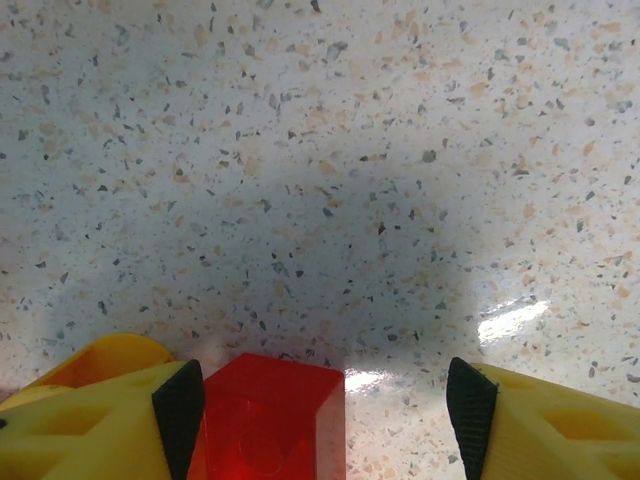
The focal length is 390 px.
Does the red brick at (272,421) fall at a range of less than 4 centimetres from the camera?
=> no
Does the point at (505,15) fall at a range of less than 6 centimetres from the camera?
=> no
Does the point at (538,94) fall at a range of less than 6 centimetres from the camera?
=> no
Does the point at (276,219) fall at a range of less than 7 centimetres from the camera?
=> no
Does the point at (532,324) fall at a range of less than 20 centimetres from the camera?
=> yes
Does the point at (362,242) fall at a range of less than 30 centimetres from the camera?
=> yes
